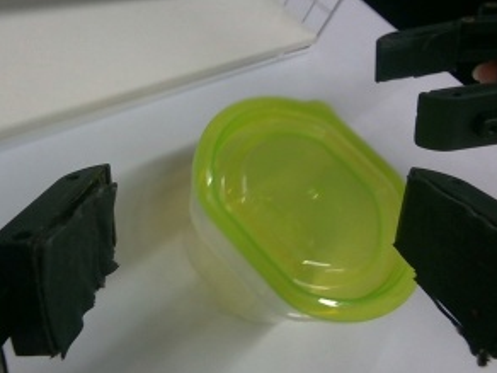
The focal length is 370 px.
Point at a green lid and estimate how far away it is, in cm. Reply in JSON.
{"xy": [298, 191], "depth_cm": 16.7}
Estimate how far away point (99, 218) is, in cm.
8.8
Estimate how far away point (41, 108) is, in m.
0.18
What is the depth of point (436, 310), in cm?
22.3
